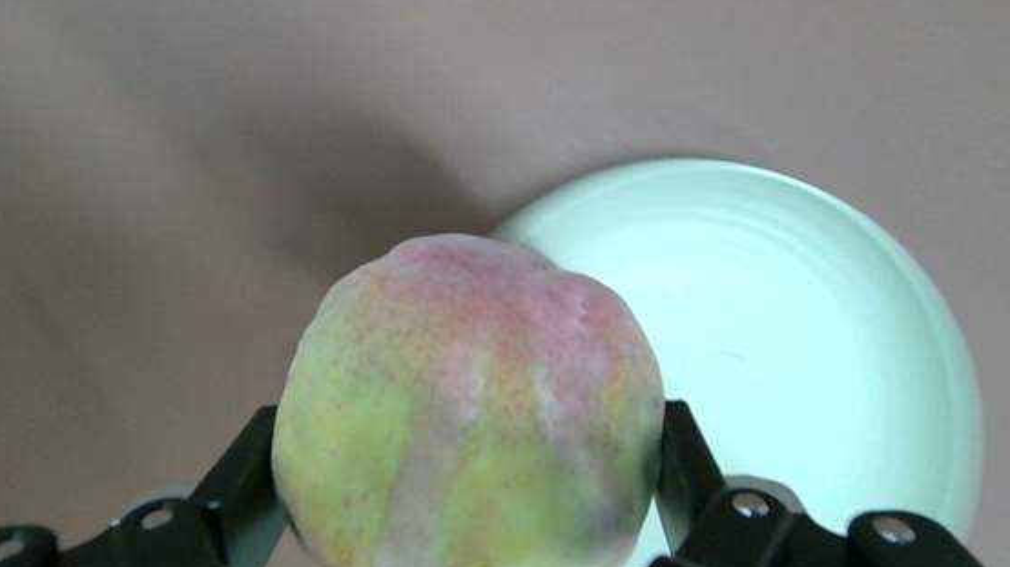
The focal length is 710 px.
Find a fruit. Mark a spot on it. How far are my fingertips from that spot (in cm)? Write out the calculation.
Where the fingertips would meet: at (474, 456), depth ~ 16.4 cm
Fruit: at (469, 432), depth ~ 12.0 cm
Ahead = object depth - fingertip depth = 12.0 - 16.4 = -4.4 cm
Right of the fingertips ~ 0.2 cm
Down from the fingertips ~ -2.0 cm
Total distance = sqrt(ahead**2 + right**2 + down**2) = sqrt((-4.4)**2 + 0.2**2 + (-2.0)**2) = 4.8 cm
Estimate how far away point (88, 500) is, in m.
0.295
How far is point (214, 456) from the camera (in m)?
0.296
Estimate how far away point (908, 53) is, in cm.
30.3
